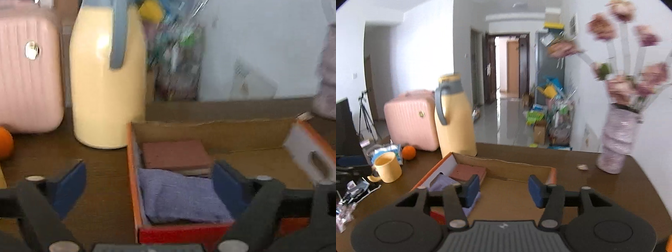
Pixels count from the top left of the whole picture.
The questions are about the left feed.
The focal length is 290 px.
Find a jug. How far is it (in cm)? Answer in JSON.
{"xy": [107, 67], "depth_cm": 46.1}
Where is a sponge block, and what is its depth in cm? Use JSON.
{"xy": [175, 155], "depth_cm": 46.5}
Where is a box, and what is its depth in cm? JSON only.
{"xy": [322, 161], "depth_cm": 42.4}
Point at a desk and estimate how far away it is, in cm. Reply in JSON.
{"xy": [94, 183], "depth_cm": 43.9}
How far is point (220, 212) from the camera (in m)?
0.354
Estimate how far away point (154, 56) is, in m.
2.631
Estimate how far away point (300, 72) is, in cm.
113.6
